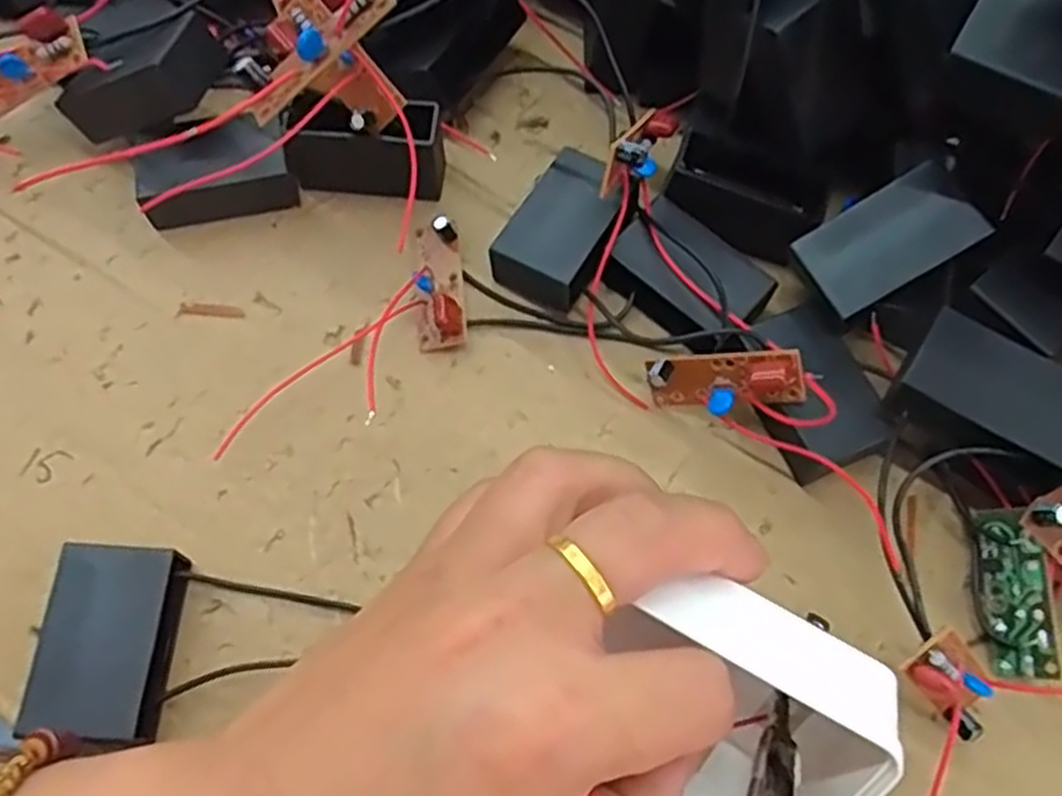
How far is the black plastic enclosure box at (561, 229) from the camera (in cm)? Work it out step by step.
Edge pixels: (603, 162), (513, 292)
True size ≈ 5.0 cm
Apparent size = √((603 − 513)² + (292 − 162)²) = 158 px
Focal length ≈ 830 px
Depth = focal length × true size ÷ apparent size = 830 × 5.0 ÷ 158 = 26.3 cm
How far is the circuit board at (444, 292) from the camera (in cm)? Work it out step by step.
Edge pixels: (439, 215), (442, 350)
True size ≈ 4.3 cm
Apparent size = √((442 − 439)² + (350 − 215)²) = 135 px
Depth = focal length × true size ÷ apparent size = 830 × 4.3 ÷ 135 = 26.4 cm
